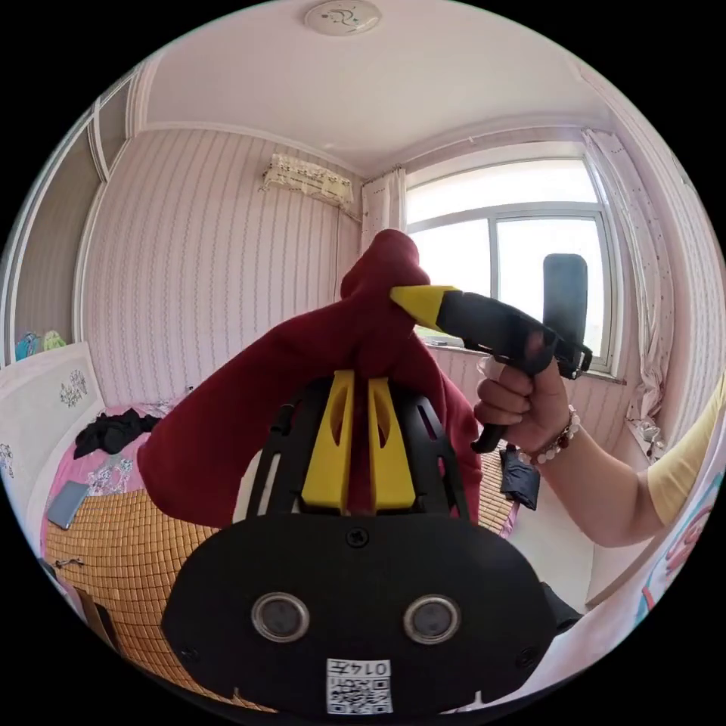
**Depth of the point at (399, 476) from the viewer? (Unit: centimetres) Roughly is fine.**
7 centimetres

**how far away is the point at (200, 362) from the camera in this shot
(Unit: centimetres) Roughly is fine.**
152 centimetres

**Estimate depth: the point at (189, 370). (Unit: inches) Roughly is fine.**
58 inches

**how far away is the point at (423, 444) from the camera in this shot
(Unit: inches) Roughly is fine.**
3 inches

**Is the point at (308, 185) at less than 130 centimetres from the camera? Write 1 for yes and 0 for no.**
0

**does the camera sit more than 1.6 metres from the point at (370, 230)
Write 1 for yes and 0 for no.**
1

